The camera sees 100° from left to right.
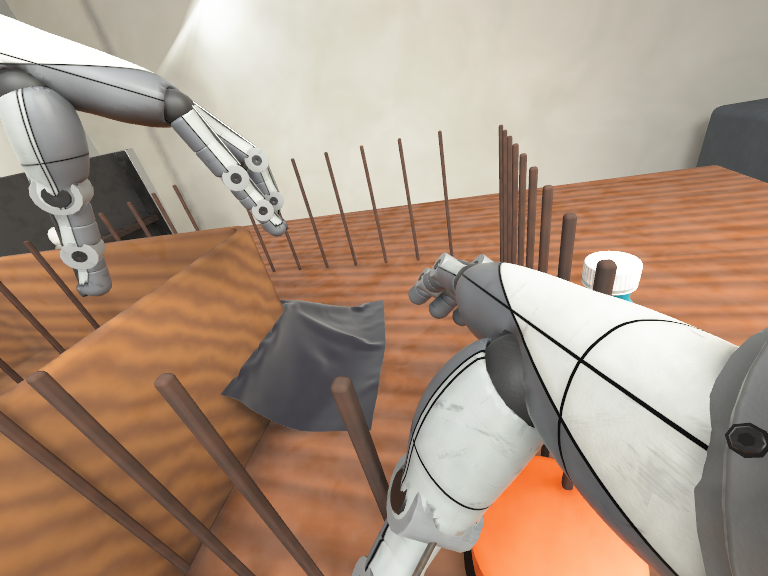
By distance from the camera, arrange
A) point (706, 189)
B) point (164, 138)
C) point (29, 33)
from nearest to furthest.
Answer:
1. point (29, 33)
2. point (706, 189)
3. point (164, 138)

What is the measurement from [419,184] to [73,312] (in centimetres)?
179.6

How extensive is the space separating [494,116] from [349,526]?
1956 mm

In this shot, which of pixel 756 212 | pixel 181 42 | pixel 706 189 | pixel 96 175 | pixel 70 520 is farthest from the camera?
pixel 181 42

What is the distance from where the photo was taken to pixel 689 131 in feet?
5.29

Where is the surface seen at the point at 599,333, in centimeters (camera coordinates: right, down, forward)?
(4.2, 0.9, 6.4)

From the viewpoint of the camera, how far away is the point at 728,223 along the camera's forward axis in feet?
1.86

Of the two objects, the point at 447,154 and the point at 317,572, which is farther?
the point at 447,154

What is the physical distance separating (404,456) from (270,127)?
2293mm

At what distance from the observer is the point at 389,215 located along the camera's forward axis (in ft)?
3.15

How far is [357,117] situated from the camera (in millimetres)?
1882

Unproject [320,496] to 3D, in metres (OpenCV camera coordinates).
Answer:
(-0.060, 0.198, 0.306)

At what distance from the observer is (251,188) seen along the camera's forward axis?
0.23 m

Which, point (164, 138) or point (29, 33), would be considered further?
point (164, 138)

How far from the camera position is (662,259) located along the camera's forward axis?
1.692 feet

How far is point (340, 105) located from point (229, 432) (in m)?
1.96

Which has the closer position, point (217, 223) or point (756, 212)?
point (756, 212)

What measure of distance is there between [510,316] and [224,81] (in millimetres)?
2420

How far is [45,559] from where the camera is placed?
0.18 meters

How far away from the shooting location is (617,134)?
167.9cm

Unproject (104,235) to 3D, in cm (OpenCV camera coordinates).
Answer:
(-112.8, -21.2, 130.0)

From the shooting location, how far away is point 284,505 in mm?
305

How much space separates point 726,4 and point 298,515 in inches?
91.80
